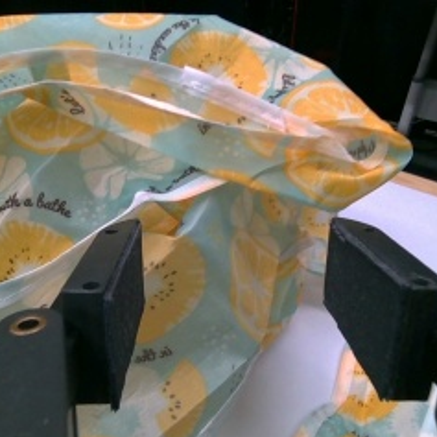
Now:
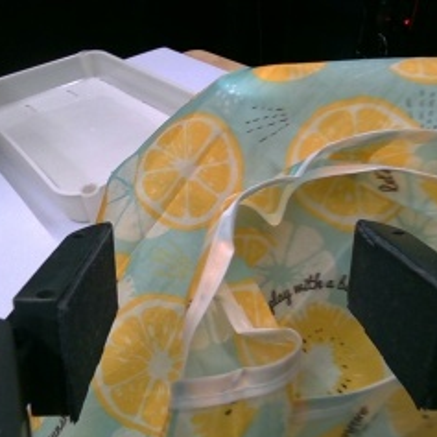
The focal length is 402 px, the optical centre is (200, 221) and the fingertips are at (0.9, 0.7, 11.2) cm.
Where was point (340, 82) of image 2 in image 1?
[48, 29]
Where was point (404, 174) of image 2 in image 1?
[75, 91]
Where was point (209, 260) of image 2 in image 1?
out of view
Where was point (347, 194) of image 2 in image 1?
[49, 123]
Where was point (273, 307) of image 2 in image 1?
out of view
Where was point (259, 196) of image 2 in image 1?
out of view
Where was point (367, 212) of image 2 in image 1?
[63, 136]
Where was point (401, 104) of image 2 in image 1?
[103, 46]
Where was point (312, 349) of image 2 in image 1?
[20, 269]
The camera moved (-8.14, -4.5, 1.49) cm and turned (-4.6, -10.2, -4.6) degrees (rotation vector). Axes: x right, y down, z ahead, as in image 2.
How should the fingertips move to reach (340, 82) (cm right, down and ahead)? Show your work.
Same point in image 1: (48, 29)
Lens distortion: small
With the camera's turn undone = (48, 29) rotated by (4.6, 10.2, 4.6) degrees = (137, -11)
Shift in x = 137 - 340 = -203 px
Pixels from centre = 137 - 200 = -63 px
Depth = (focal length * move right - pixels from centre * move ahead) / shift = (402 * (-8.14) - (-63) * 1.49) / (-203) = (-3272.28 - (-93.87)) / (-203) = -3178.41 / (-203) = 15.7 cm
Right of the camera = (x - centre x) * depth / focal length = (340 - 200) * 15.7 / 402 = 5.5 cm
Down from the camera = (y - centre y) * depth / focal length = (82 - 221) * 15.7 / 402 = -5.4 cm
From the fingertips = (right, down, depth) - fingertips = (5.5, -5.4, 15.7) - (0.9, 0.7, 11.2) = (4.6, -6.1, 4.5) cm
Between the fingers? no
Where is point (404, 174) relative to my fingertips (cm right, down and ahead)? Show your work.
Same point in image 1: (75, 91)
Lens distortion: small
With the camera's turn undone = (75, 91) rotated by (4.6, 10.2, 4.6) degrees = (159, 53)
Shift in x = 159 - 404 = -245 px
Pixels from centre = 159 - 200 = -41 px
Depth = (focal length * move right - pixels from centre * move ahead) / shift = (402 * (-8.14) - (-41) * 1.49) / (-245) = (-3272.28 - (-61.09)) / (-245) = -3211.19 / (-245) = 13.1 cm
Right of the camera = (x - centre x) * depth / focal length = (404 - 200) * 13.1 / 402 = 6.6 cm
Down from the camera = (y - centre y) * depth / focal length = (174 - 221) * 13.1 / 402 = -1.5 cm
From the fingertips = (right, down, depth) - fingertips = (6.6, -1.5, 13.1) - (0.9, 0.7, 11.2) = (5.7, -2.2, 1.9) cm
Between the fingers? no
